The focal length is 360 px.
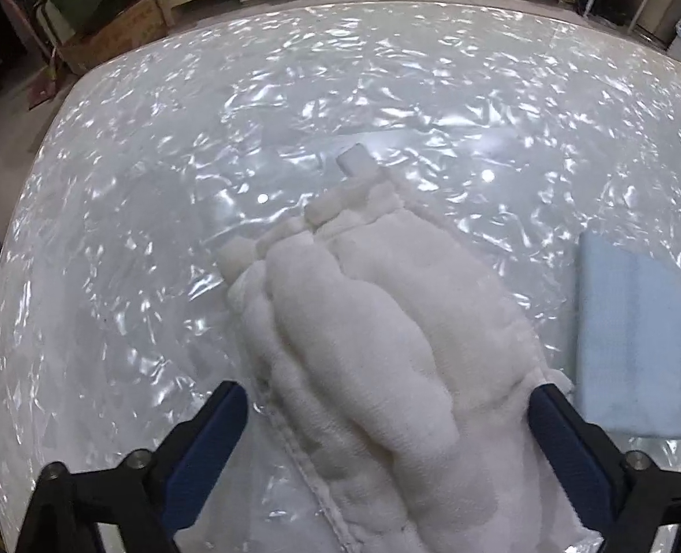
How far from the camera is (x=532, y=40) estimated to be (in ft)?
0.62

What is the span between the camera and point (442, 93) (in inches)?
6.59

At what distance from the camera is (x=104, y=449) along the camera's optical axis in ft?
0.37

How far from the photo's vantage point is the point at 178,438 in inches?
3.05

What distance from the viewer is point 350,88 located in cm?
17.2

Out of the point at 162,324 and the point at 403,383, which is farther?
the point at 162,324

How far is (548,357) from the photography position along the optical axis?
0.12m

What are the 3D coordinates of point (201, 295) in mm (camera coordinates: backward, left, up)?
(-135, 56, -7)

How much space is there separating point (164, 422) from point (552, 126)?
0.769 feet

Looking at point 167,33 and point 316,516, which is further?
point 167,33

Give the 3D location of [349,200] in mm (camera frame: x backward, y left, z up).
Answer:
(-130, -3, 28)

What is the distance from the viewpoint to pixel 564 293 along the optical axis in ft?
0.40

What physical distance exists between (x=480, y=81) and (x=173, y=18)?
1.43m

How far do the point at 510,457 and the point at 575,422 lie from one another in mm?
27

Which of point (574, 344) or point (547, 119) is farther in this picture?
point (547, 119)

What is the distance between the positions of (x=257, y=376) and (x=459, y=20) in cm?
26.2

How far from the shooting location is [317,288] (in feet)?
0.35

